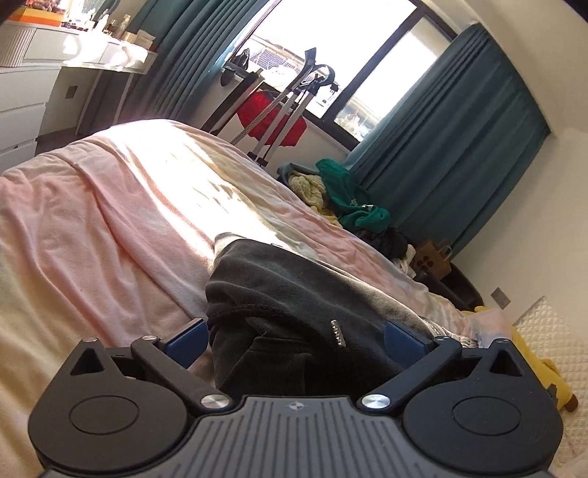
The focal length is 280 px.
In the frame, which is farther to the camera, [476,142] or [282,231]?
[476,142]

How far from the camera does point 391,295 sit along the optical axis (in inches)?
27.72

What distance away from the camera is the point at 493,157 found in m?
1.69

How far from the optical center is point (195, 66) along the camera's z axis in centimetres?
133.2

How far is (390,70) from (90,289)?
7.019 ft

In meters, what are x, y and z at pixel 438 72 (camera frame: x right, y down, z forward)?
(0.971, -1.259, 1.377)

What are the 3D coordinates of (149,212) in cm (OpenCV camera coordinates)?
(-18.3, -5.4, 29.9)

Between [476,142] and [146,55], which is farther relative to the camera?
[476,142]

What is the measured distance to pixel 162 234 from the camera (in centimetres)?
29.2

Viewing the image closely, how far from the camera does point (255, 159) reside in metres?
1.32

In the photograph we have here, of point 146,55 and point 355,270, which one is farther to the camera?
point 146,55

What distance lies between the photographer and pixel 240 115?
4.128ft

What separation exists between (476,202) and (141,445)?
96.25 inches

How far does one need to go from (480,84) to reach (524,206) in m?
1.03

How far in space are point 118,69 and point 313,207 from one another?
1400 millimetres

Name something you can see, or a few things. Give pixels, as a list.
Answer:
- dark garment (294,294)

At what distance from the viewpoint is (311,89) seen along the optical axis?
106.1cm

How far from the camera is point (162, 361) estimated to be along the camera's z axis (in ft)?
0.25
